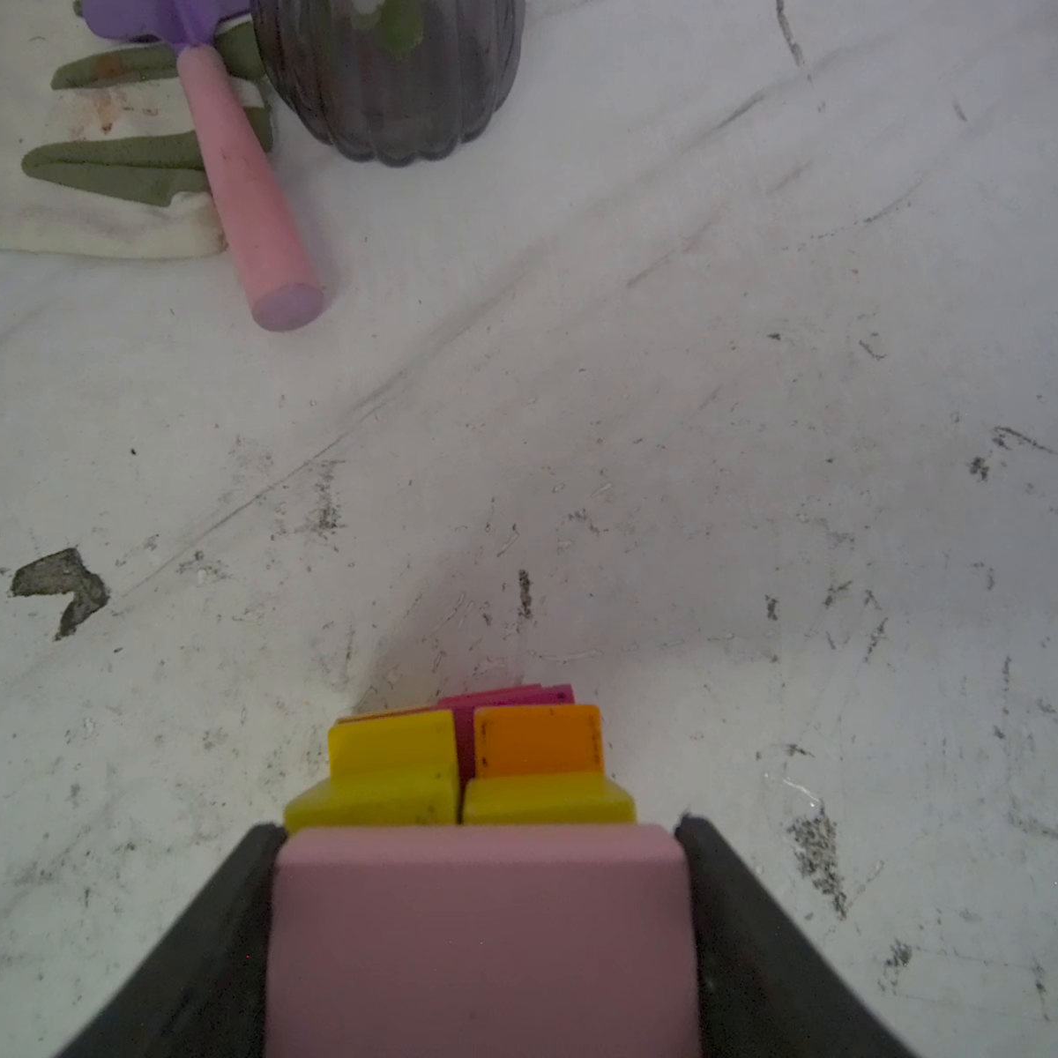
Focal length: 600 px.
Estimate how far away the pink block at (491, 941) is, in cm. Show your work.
True size ~ 5.8 cm
Edges: (270, 941), (693, 941)
Size in the image = 693 - 270 = 423 px
Distance from the camera = focal length * true size / size in the image = 600 * 5.8 / 423 = 8.2 cm
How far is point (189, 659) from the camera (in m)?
0.19
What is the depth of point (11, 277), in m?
0.23
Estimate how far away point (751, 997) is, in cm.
7.0
